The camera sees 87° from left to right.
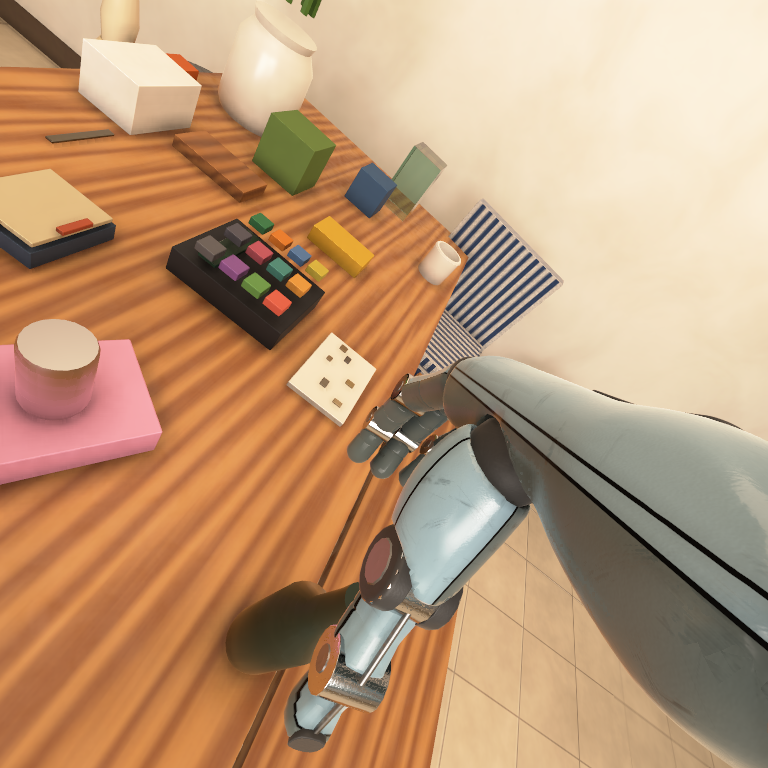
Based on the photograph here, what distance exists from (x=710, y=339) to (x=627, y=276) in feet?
1.531

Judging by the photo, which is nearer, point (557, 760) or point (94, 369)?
point (94, 369)

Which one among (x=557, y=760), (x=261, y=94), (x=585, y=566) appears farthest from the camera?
(x=557, y=760)

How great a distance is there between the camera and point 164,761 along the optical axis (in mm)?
373

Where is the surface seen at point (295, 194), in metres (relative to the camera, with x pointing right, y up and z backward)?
(-0.232, 0.498, -1.059)

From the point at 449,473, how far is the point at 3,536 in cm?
49.8

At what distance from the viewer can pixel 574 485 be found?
0.070 m

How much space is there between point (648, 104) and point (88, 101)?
65.15 inches

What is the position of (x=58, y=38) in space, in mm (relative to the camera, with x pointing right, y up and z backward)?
(-1525, 1618, -1890)

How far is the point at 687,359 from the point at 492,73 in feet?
4.789

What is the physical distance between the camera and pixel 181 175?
2.757 feet

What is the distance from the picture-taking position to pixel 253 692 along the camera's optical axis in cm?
43.9

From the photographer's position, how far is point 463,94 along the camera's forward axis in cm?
153.2

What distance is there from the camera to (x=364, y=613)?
11.9 centimetres

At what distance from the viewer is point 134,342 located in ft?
1.902

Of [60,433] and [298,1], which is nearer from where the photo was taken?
[60,433]

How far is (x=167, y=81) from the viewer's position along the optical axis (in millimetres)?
818

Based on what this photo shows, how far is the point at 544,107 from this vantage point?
147.9 centimetres

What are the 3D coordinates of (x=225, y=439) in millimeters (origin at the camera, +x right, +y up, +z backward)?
(-227, -80, -579)

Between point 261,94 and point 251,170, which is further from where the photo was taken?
point 261,94

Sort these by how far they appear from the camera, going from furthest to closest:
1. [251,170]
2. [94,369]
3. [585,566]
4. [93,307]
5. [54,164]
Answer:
1. [251,170]
2. [54,164]
3. [93,307]
4. [94,369]
5. [585,566]

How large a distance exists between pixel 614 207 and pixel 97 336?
1.775m

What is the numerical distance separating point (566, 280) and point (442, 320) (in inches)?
25.09
